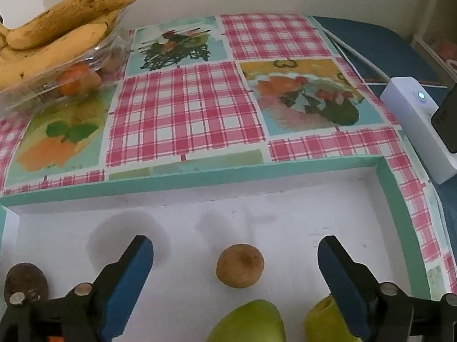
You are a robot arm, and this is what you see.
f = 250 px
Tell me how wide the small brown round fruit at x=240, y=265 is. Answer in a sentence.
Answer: The small brown round fruit at x=240, y=265 is roughly 2.4 cm across.
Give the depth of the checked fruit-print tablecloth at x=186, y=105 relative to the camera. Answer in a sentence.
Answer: Seen from the camera, the checked fruit-print tablecloth at x=186, y=105 lies at a depth of 20.5 cm.
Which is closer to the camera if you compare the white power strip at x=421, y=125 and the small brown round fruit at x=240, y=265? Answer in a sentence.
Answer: In this photo, of the white power strip at x=421, y=125 and the small brown round fruit at x=240, y=265, the one closer to the camera is the small brown round fruit.
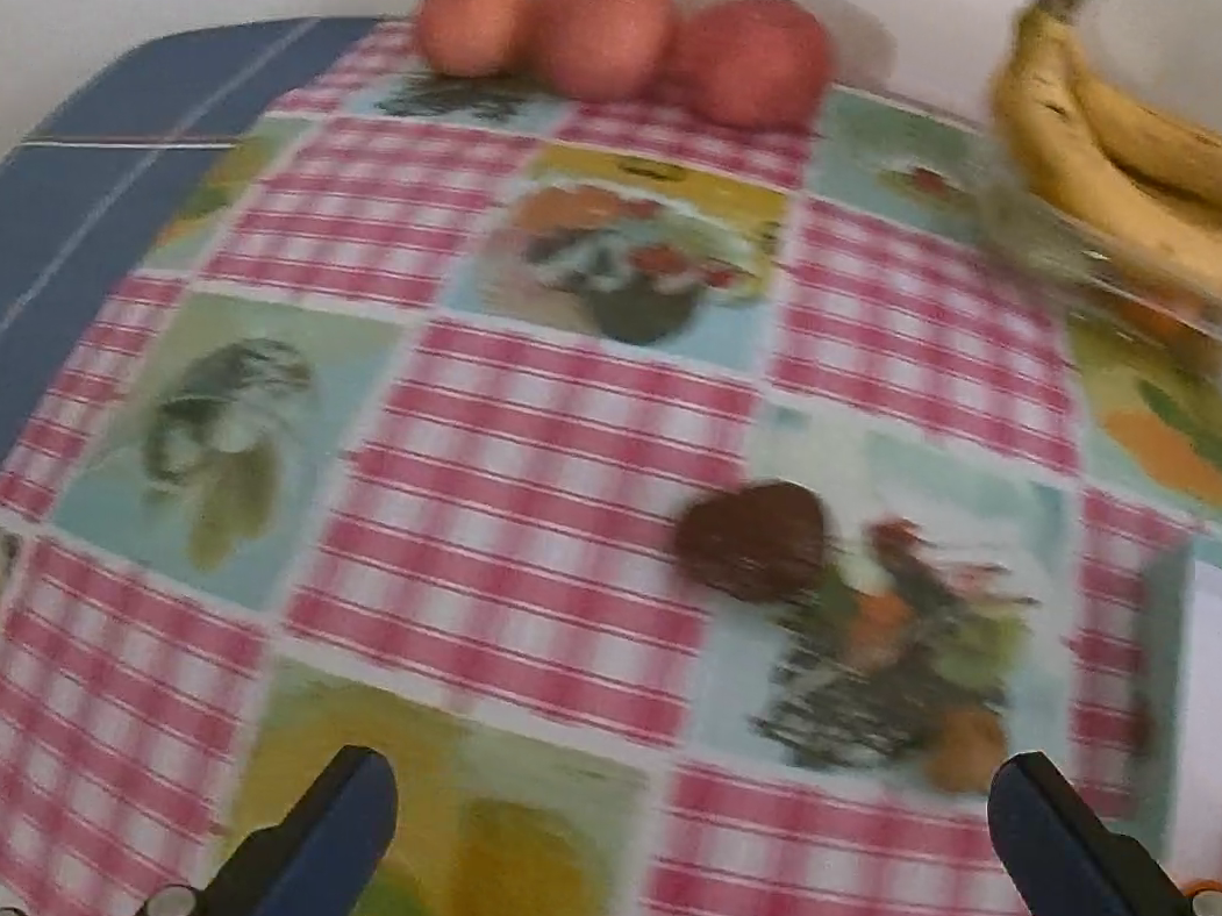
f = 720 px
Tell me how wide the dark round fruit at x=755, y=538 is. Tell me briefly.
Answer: The dark round fruit at x=755, y=538 is roughly 4.4 cm across.
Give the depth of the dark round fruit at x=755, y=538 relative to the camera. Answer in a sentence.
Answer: Seen from the camera, the dark round fruit at x=755, y=538 lies at a depth of 19.2 cm.
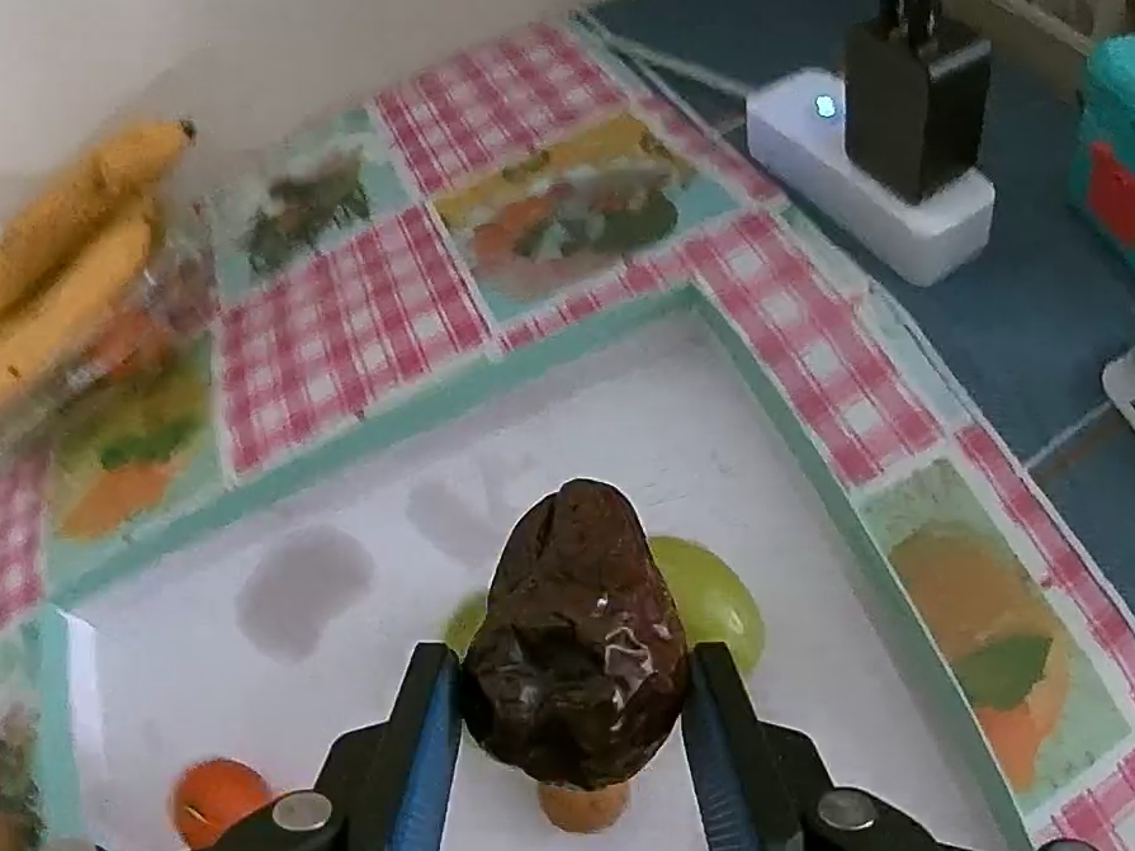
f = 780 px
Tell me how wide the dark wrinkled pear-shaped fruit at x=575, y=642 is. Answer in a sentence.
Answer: The dark wrinkled pear-shaped fruit at x=575, y=642 is roughly 3.5 cm across.
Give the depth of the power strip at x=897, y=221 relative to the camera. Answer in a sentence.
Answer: Seen from the camera, the power strip at x=897, y=221 lies at a depth of 26.9 cm.
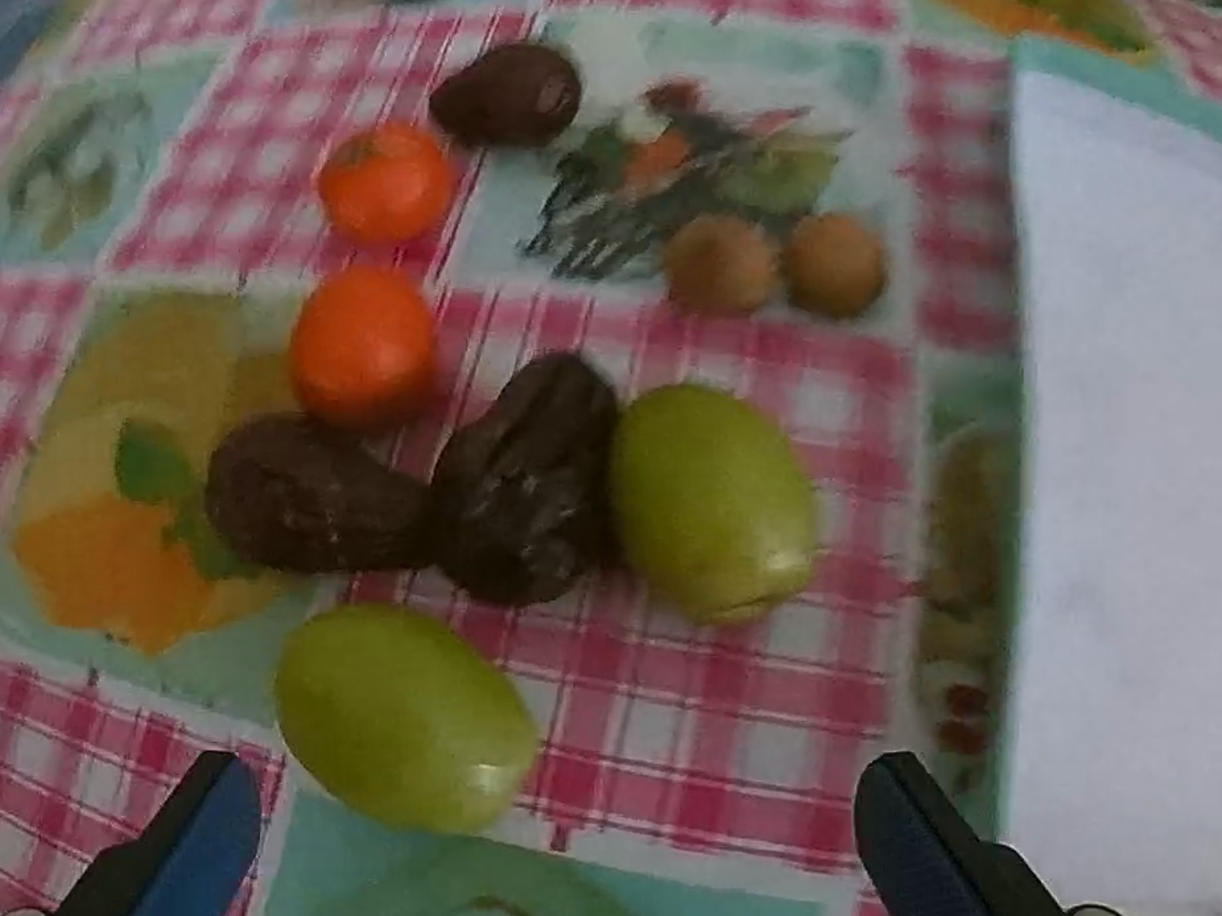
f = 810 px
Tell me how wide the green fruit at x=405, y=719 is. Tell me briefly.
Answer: The green fruit at x=405, y=719 is roughly 5.1 cm across.
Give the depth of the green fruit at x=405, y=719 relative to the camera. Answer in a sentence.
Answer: Seen from the camera, the green fruit at x=405, y=719 lies at a depth of 13.5 cm.
